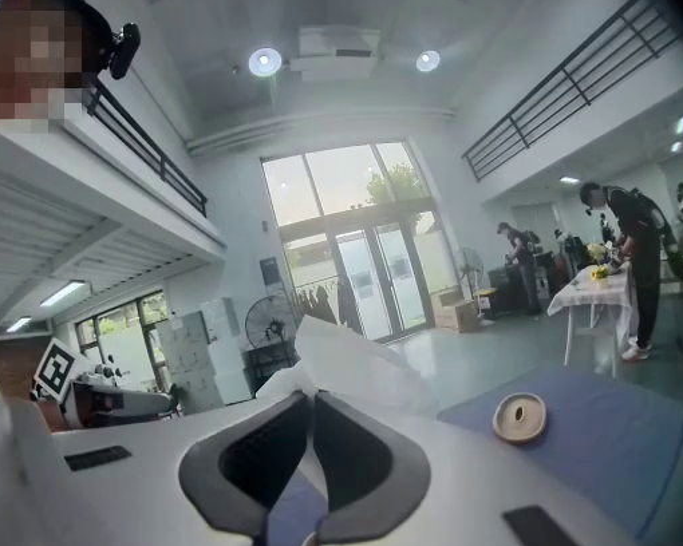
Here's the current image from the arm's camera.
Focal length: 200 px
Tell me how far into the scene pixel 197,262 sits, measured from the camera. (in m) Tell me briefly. Close to 3.03 m.
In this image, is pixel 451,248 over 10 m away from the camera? no
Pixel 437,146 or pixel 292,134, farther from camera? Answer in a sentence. Pixel 437,146 is the farther one.
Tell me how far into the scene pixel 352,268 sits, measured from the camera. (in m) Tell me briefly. Looks like 3.99 m.
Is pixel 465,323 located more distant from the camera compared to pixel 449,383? yes
